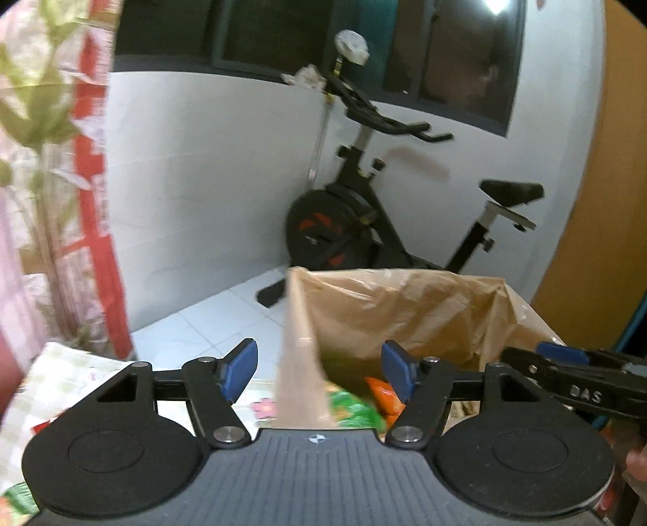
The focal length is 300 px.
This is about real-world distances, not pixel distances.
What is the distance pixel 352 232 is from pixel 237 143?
0.611 m

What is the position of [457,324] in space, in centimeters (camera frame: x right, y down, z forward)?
(18.3, 6.8, 37.1)

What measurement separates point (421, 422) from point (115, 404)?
0.258ft

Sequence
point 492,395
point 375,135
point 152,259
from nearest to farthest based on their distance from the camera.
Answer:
point 492,395, point 152,259, point 375,135

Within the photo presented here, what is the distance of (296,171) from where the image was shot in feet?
4.836

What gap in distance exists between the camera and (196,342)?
114.3 cm

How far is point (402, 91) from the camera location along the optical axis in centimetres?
132.3

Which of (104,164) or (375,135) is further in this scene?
(375,135)

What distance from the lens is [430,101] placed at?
1.239 m

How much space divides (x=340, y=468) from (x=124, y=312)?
0.829 metres

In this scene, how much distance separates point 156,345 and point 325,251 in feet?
2.753

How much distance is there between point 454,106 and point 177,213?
1.302 meters

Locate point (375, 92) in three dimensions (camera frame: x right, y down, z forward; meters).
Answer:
(0.296, -0.961, 1.389)

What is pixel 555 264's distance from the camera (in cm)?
60.7

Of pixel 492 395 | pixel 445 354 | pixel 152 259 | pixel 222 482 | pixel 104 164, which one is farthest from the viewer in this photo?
pixel 152 259

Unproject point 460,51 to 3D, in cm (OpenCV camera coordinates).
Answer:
(67.4, -105.9, 104.1)

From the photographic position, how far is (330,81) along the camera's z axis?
1041mm

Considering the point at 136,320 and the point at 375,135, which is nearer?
the point at 136,320

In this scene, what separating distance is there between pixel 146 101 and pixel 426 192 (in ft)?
3.911

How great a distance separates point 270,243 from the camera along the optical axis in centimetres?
155.3

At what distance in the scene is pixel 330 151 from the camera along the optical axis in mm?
1503

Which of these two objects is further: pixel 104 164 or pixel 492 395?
pixel 104 164

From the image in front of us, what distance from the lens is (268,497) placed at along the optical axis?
0.137 feet
